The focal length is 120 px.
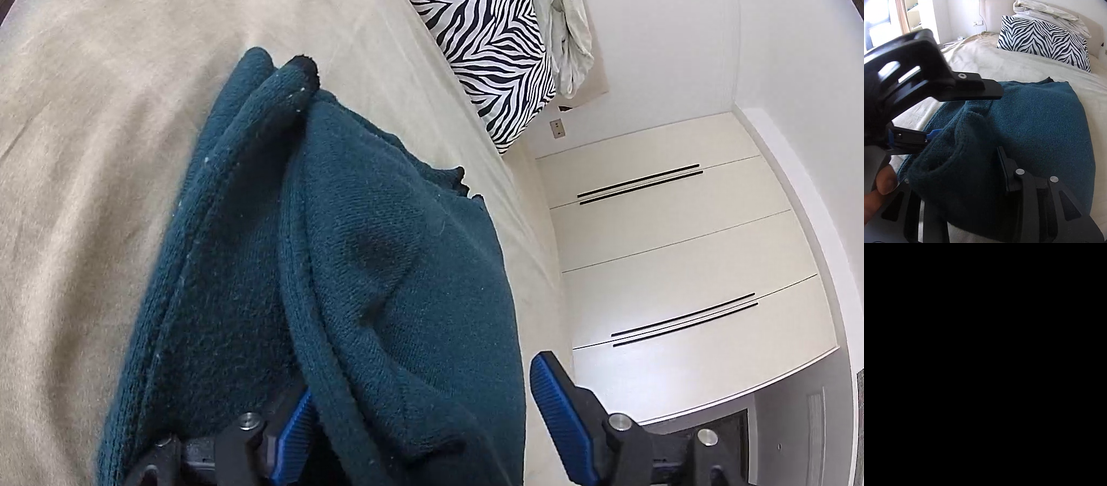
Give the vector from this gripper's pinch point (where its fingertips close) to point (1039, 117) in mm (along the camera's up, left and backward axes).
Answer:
(40, -78, -15)

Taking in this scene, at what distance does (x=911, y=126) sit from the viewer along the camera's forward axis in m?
0.170

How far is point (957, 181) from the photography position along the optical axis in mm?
71

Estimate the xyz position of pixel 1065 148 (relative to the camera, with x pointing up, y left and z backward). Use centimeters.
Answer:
(-3.3, -9.8, -11.3)

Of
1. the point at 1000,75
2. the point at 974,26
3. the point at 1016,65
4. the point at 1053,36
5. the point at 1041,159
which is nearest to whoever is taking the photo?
the point at 1041,159

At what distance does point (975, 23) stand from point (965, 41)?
1.023 m

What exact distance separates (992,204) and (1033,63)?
1.463 ft

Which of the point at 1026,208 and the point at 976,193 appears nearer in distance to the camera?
the point at 1026,208

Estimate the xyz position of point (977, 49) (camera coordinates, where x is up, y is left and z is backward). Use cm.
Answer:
(38.5, 3.8, -52.8)

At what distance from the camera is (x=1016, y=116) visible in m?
0.153

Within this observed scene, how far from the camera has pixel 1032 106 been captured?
158 mm

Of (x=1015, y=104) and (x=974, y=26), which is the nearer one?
(x=1015, y=104)

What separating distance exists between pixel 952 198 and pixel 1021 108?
0.140m

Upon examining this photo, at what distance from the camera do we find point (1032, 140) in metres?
0.127

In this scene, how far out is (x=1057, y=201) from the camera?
0.045 m

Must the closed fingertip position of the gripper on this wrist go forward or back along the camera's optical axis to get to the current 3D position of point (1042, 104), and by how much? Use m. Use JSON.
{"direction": "forward", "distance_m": 0.025}

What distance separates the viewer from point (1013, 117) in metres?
0.153

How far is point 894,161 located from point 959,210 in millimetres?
132

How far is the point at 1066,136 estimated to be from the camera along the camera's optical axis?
0.122 metres

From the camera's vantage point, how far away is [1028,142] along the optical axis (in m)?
0.127

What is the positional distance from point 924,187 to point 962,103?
15.4 cm

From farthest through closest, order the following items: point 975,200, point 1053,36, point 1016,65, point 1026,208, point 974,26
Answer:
point 974,26 → point 1053,36 → point 1016,65 → point 975,200 → point 1026,208

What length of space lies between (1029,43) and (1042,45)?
0.075 meters

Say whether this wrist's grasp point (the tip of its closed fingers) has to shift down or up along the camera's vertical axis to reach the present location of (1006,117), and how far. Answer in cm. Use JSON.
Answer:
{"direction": "up", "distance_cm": 4.0}

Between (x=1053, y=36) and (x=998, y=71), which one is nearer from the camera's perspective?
(x=998, y=71)

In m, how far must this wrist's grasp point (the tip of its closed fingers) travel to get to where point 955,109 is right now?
0.090

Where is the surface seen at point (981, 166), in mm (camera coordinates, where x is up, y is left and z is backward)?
(-38, 3, -92)
